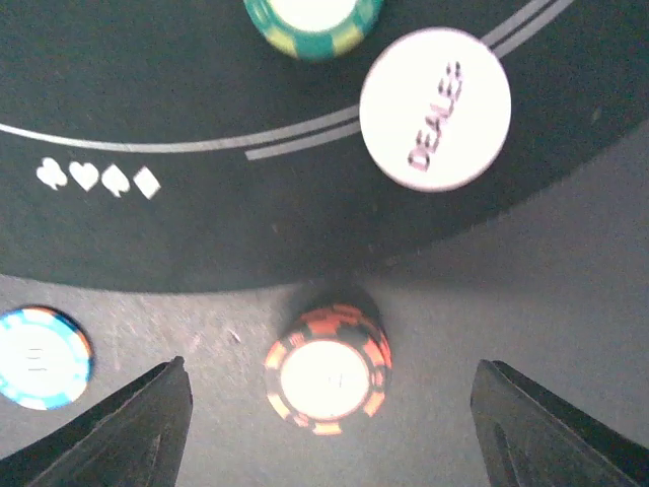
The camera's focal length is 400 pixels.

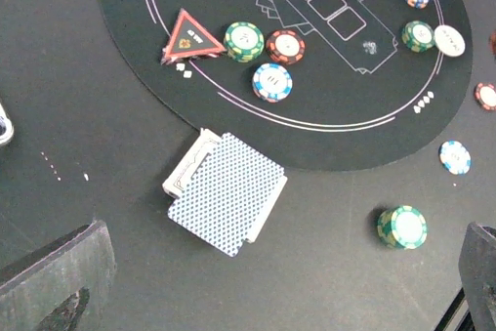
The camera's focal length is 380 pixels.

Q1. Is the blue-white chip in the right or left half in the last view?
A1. right

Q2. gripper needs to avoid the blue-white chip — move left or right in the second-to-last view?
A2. right

